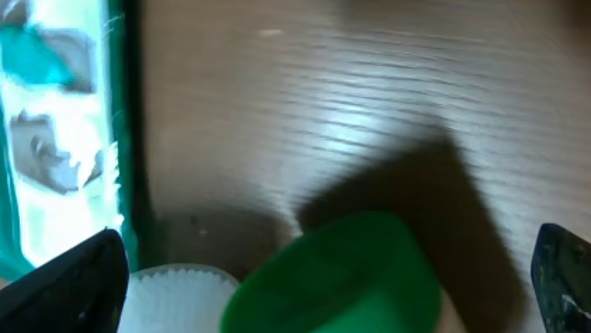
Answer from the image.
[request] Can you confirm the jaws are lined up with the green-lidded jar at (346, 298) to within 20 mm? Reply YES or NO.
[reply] NO.
